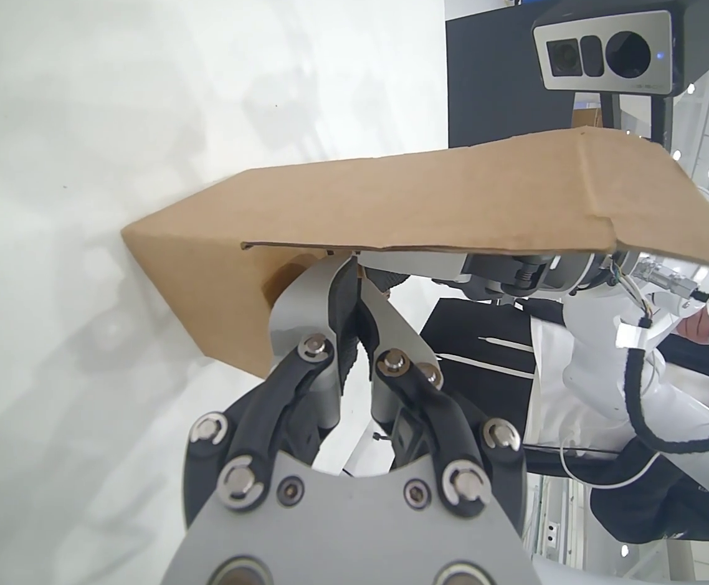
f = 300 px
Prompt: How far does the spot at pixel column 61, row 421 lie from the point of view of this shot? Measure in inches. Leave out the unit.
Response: 4.6

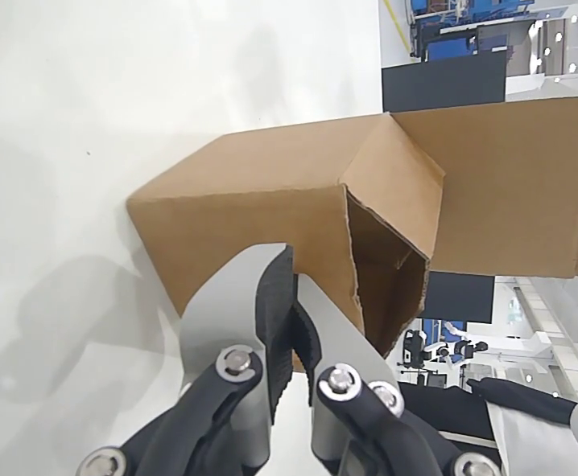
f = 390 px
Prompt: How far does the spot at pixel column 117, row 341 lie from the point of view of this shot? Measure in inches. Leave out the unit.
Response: 5.4

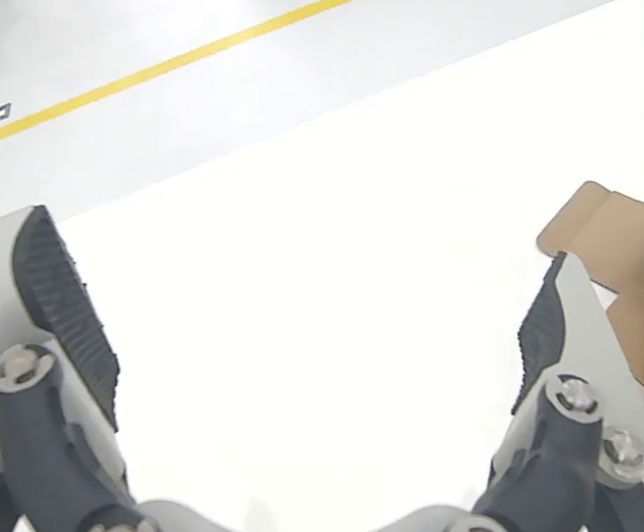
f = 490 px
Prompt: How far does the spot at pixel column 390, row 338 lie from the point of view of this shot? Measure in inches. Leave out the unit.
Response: 13.2

